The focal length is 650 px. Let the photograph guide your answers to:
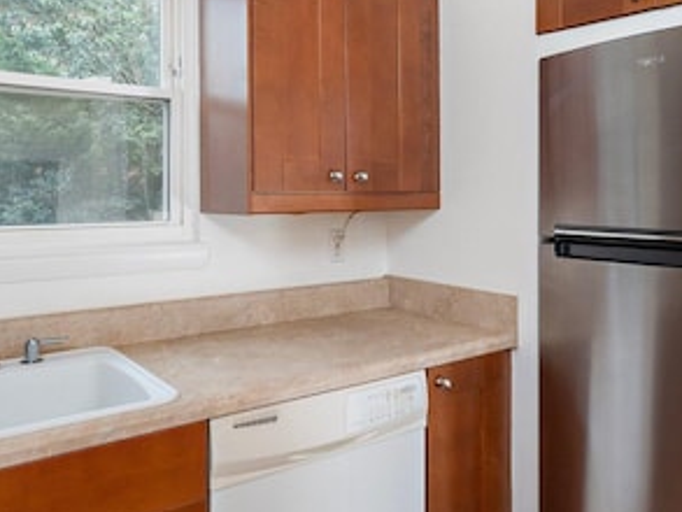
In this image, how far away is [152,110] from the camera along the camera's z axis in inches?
84.2

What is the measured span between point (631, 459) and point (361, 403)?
0.71 m

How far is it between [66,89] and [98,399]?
0.89 m

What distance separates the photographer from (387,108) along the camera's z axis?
6.87 feet

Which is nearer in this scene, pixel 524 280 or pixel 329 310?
pixel 524 280

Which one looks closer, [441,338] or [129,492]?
[129,492]

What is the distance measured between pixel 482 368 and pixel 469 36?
1.10 m

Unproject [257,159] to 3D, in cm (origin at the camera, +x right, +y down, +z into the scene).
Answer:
(-23, -28, 186)

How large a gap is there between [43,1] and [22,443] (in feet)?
4.26

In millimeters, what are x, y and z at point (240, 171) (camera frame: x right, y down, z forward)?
(-278, -253, 1891)

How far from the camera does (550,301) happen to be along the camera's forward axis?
1864 mm

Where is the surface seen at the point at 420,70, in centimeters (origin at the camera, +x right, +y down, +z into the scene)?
(28, -64, 217)

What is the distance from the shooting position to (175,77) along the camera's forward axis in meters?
2.13

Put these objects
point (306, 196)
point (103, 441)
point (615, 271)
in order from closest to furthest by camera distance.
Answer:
point (103, 441)
point (615, 271)
point (306, 196)

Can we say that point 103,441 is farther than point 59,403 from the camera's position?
No

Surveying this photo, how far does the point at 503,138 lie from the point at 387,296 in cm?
83

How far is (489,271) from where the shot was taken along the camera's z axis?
2119 mm

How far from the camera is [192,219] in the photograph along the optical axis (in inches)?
85.2

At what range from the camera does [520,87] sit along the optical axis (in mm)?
1956

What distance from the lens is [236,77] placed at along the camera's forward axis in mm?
1889

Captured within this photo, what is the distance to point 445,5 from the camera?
2.21 metres

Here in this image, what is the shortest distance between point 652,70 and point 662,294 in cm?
55

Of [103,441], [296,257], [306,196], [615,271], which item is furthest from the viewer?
[296,257]
